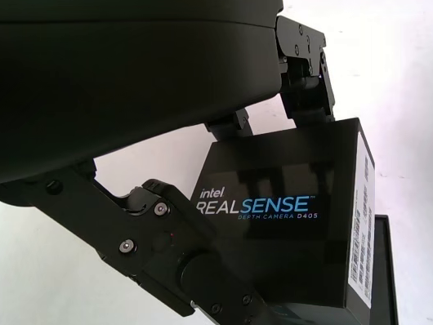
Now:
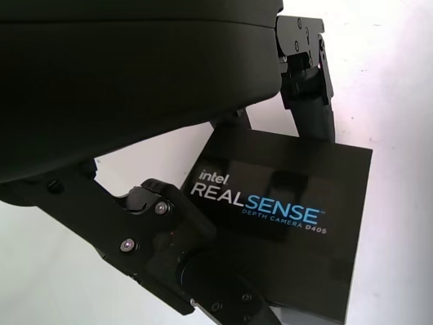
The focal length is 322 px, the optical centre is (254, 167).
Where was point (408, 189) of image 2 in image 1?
out of view
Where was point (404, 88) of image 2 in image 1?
[426, 116]
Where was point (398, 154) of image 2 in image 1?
out of view
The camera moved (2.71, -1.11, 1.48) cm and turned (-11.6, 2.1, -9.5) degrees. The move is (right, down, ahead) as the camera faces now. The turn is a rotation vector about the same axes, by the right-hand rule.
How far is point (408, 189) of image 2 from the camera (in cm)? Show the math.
Match in image 1: out of view, so can't triangulate
Depth: about 21.1 cm
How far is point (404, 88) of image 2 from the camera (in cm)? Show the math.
Match in image 1: (426, 116)
Lens distortion: small
Corrected for the turn = (426, 116) rotated by (11.6, -2.1, 9.5) degrees = (430, 78)
Disparity in x = 430 - 404 = 26 px
Pixels from centre = 430 - 254 = 176 px
Depth = (focal length * move right - pixels from centre * move ahead) / disparity = (322 * 2.71 - 176 * 1.48) / 26 = (872.62 - 260.48) / 26 = 612.14 / 26 = 23.5 cm
